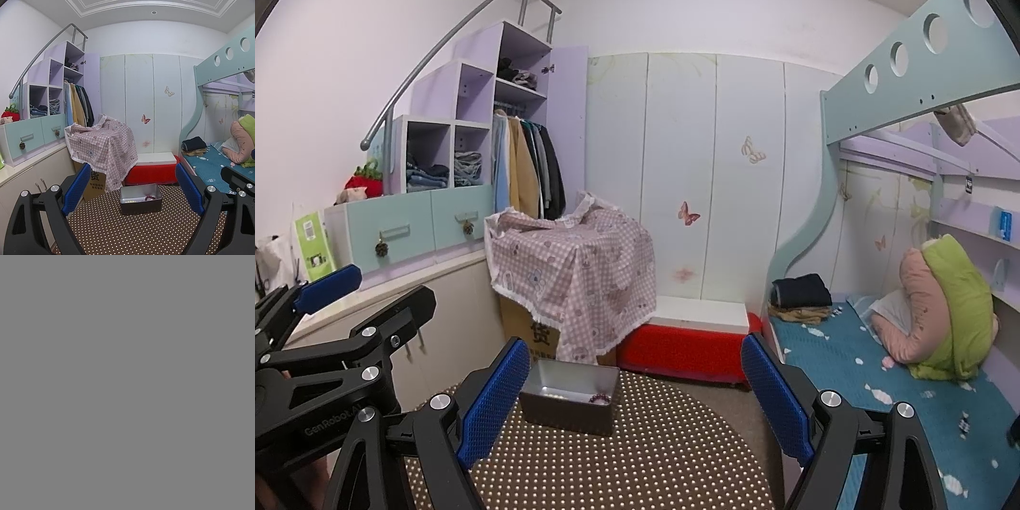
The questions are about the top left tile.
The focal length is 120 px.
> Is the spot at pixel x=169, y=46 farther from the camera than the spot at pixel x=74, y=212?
Yes
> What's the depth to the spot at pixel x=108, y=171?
94.6 cm
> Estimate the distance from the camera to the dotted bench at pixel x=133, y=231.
27.3 cm
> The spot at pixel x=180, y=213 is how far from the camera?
32.1 cm
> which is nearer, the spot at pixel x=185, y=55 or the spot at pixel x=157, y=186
The spot at pixel x=157, y=186
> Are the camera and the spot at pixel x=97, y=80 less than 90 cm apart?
No
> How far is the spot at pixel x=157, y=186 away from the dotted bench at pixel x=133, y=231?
20.1 cm
